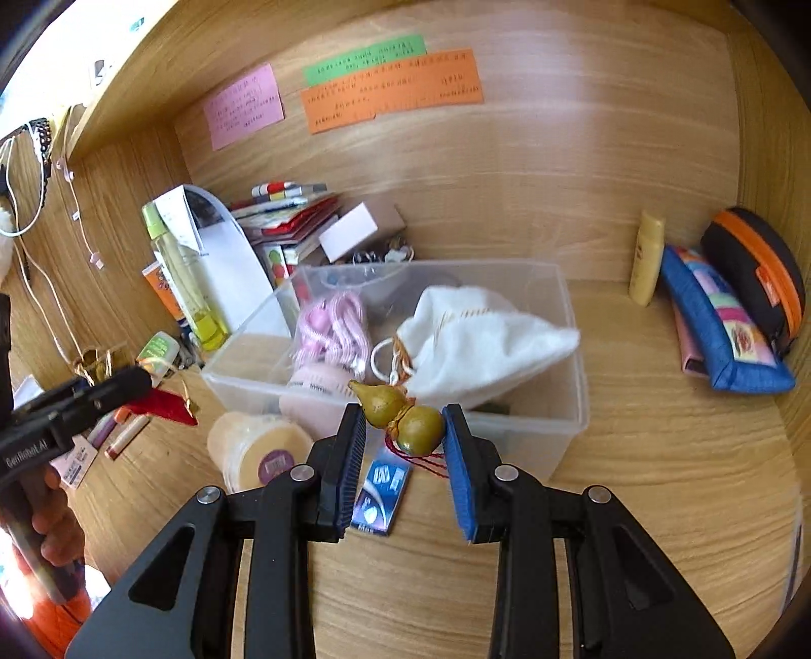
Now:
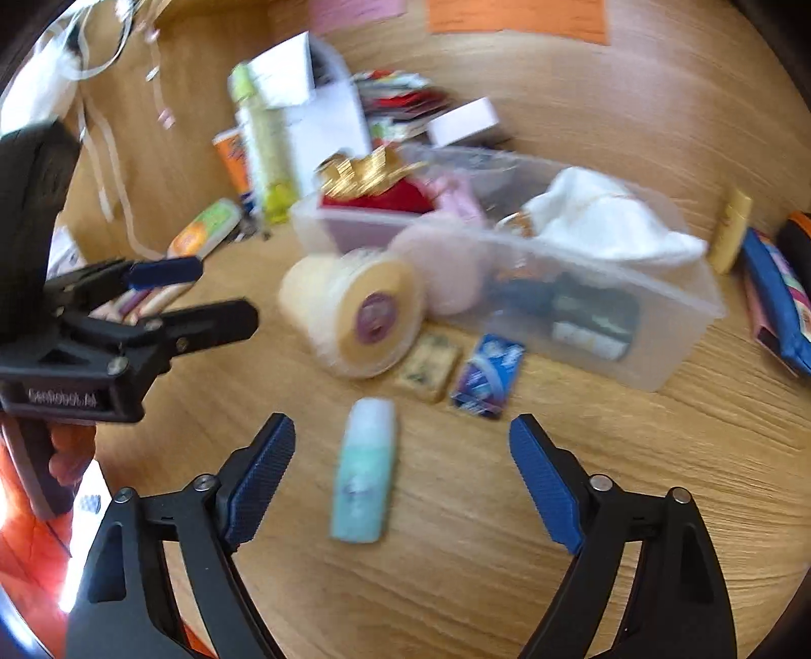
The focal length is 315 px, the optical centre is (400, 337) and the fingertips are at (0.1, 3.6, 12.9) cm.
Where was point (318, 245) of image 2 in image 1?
[230, 400]
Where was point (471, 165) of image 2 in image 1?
[362, 277]
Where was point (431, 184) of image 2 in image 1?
[323, 311]
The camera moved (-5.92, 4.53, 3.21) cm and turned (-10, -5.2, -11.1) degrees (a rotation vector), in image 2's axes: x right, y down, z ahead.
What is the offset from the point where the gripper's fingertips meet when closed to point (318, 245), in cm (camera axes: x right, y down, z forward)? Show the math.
Match in image 1: (230, 400)
Lens distortion: too large to triangulate
Estimated depth ≈ 19.2 cm
Right of the camera ≈ -5.3 cm
Down from the camera ≈ -5.9 cm
From the fingertips = (right, down, depth) - fingertips = (-5.3, -5.9, 19.2) - (0.1, 3.6, 12.9) = (-5.4, -9.5, 6.3) cm
Would the fingertips close on that exact spot? no
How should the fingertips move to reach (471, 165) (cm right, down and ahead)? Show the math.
Match in image 1: (362, 277)
Lens distortion: too large to triangulate
Estimated depth ≈ 24.7 cm
Right of the camera ≈ 6.4 cm
Down from the camera ≈ -15.4 cm
From the fingertips = (right, down, depth) - fingertips = (6.4, -15.4, 24.7) - (0.1, 3.6, 12.9) = (6.3, -19.0, 11.8) cm
Would the fingertips close on that exact spot? no
